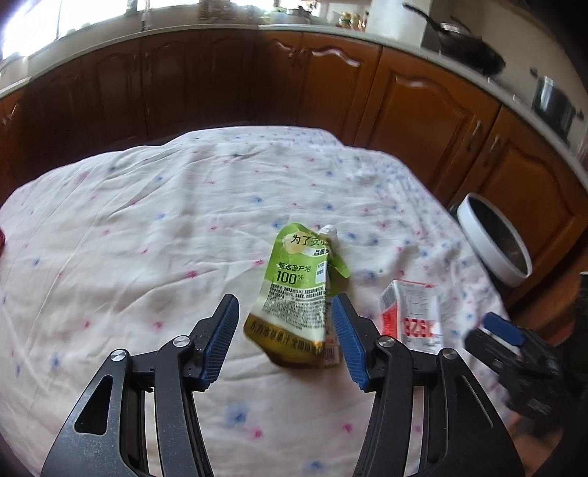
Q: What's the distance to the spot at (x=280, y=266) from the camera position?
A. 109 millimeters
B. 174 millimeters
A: B
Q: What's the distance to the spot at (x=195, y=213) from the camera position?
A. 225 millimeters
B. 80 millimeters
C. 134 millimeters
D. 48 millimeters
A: A
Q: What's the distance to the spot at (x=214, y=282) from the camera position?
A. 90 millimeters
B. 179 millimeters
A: B
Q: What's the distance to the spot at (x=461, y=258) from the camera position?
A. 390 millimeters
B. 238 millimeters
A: B
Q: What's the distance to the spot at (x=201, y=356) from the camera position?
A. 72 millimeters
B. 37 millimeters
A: A
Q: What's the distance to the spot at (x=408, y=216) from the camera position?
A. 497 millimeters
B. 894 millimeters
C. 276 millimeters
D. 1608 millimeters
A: C
